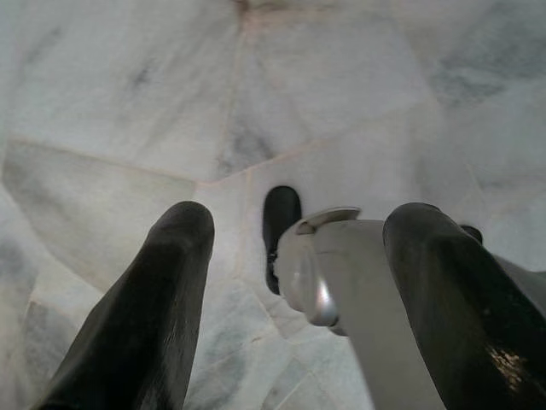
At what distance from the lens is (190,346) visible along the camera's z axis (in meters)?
0.077

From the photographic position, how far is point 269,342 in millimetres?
629

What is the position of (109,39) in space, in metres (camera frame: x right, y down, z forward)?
(-0.281, -0.287, 0.570)

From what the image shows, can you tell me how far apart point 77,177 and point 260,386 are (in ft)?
1.671

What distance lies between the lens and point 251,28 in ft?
1.865

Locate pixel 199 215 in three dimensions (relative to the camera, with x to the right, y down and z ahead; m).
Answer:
(-0.021, 0.002, 0.093)

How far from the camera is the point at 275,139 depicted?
594mm

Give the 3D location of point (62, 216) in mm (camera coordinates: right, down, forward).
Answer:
(-381, 14, 604)

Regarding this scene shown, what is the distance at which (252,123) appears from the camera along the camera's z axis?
59.0 cm

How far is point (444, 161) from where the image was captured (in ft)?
1.989

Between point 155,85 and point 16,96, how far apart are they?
243 millimetres

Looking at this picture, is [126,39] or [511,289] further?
[126,39]

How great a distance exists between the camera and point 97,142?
23.23 inches

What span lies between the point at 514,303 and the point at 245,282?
0.575 m

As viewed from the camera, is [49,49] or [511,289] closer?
[511,289]

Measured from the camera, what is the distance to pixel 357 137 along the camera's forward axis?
1.955 ft

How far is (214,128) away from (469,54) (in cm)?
46.0

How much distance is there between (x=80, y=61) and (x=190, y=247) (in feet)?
2.116

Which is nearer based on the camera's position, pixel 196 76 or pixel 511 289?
pixel 511 289

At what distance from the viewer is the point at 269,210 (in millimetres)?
589

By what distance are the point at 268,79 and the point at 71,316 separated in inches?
22.11
